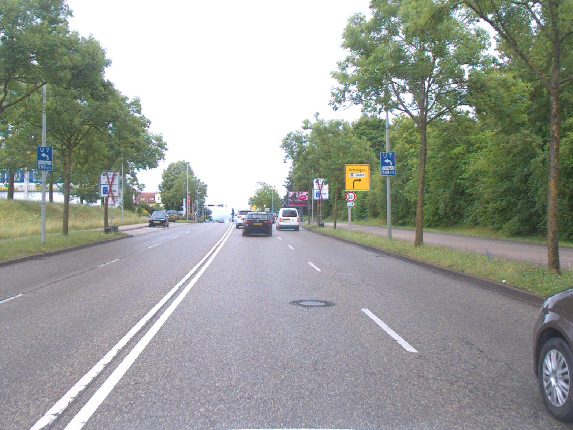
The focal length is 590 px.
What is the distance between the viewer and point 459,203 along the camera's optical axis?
128ft

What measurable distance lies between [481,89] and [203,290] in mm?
12211

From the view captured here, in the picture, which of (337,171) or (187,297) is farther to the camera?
(337,171)

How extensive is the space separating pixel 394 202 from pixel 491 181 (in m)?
18.9

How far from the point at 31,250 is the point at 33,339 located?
1604 cm

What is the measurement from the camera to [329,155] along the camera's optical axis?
40721 mm

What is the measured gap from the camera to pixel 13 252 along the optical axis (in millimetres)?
20621

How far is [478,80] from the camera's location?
20.8 meters

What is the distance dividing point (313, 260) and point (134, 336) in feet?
38.8

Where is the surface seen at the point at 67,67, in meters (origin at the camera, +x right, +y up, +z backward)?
(-6.75, 4.32, -18.05)

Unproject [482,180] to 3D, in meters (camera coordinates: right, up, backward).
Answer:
(11.52, 1.92, -35.13)

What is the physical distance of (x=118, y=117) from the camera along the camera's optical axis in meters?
27.7

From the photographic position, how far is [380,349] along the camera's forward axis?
264 inches

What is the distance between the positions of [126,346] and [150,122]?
2726 cm

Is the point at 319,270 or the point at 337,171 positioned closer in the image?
the point at 319,270

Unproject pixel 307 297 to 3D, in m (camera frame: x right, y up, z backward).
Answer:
(0.36, -1.40, -10.47)

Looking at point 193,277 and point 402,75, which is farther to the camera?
point 402,75

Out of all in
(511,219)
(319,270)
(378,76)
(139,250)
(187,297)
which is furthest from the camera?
(511,219)

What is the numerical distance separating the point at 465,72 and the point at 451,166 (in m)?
22.2

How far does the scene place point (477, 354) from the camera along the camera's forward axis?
6.57m

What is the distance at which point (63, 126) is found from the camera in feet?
97.5

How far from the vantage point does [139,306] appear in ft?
31.3

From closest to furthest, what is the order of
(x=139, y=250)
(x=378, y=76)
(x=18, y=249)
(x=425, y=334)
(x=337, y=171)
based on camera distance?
1. (x=425, y=334)
2. (x=378, y=76)
3. (x=18, y=249)
4. (x=139, y=250)
5. (x=337, y=171)
